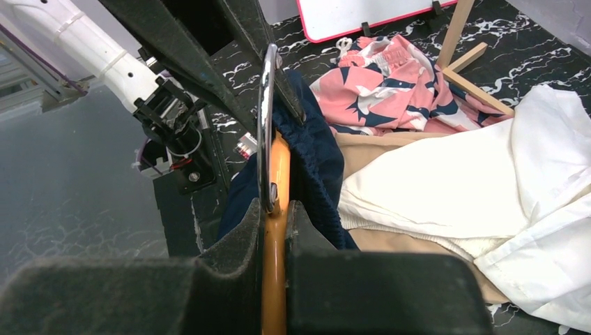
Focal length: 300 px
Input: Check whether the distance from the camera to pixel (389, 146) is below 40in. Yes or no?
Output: yes
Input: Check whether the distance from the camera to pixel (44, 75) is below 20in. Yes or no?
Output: no
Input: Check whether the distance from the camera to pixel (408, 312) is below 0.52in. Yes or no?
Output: no
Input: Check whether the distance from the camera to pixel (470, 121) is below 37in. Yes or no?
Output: yes
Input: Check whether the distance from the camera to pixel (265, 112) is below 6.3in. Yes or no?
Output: yes
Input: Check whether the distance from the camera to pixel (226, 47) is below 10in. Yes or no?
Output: no
